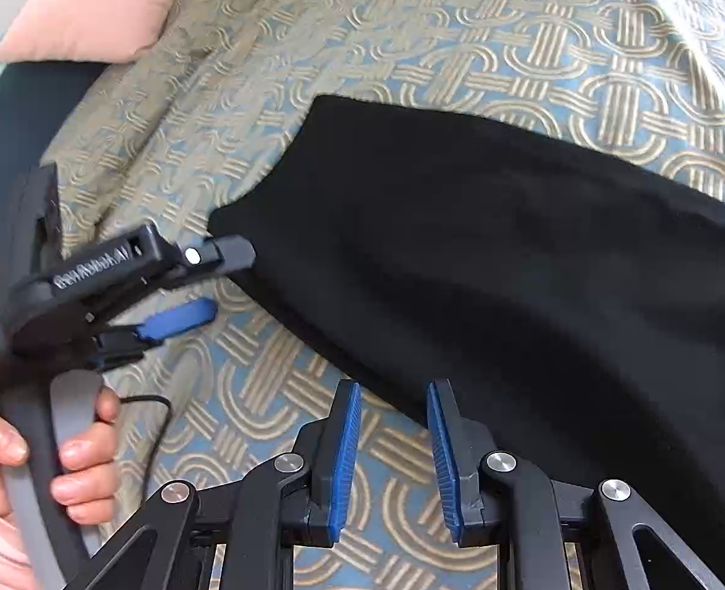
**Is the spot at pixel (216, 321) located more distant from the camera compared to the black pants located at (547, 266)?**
yes

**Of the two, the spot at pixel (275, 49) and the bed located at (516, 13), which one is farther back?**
the spot at pixel (275, 49)

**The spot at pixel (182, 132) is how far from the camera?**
0.429 meters

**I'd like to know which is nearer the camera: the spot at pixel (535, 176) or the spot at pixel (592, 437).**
the spot at pixel (592, 437)

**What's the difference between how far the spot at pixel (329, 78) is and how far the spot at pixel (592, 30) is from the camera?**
0.104 meters

